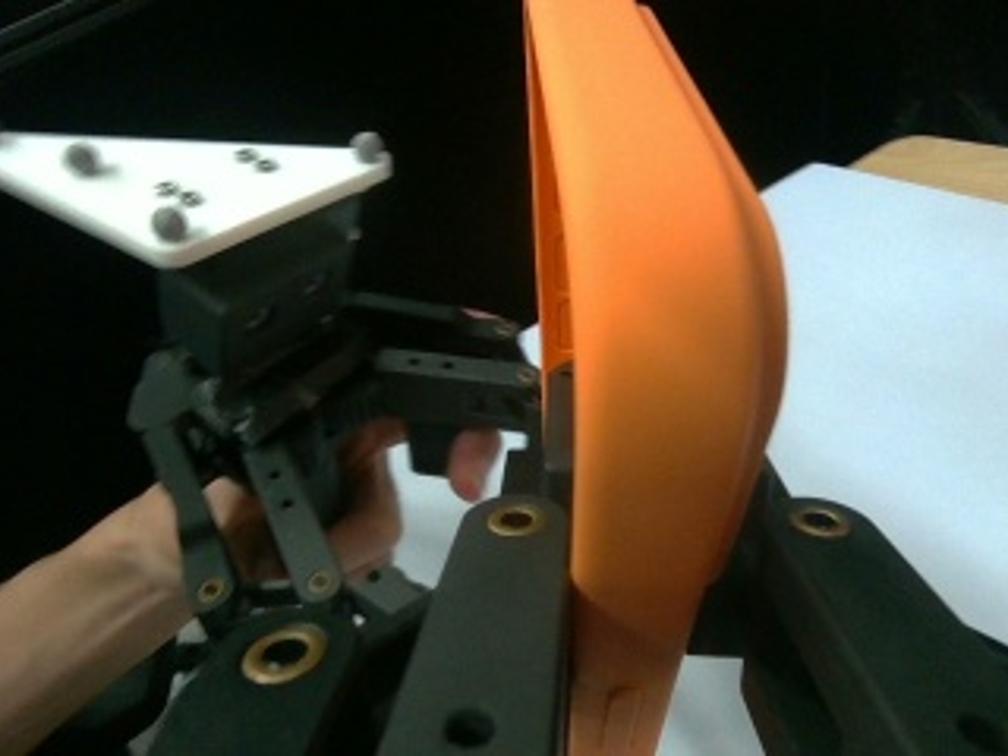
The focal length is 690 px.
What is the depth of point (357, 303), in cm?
21.6
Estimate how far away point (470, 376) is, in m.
0.199
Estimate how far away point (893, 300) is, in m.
0.395
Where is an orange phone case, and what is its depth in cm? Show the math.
Location: (659, 272)
Edge pixels: (578, 377), (782, 365)
Size in pixels = sqrt((782 - 578)^2 + (377 - 365)^2) = 204 px
Physical size ≈ 1.7 cm
Depth = focal length * physical size / size in pixels = 690 * 1.7 / 204 = 5.8 cm
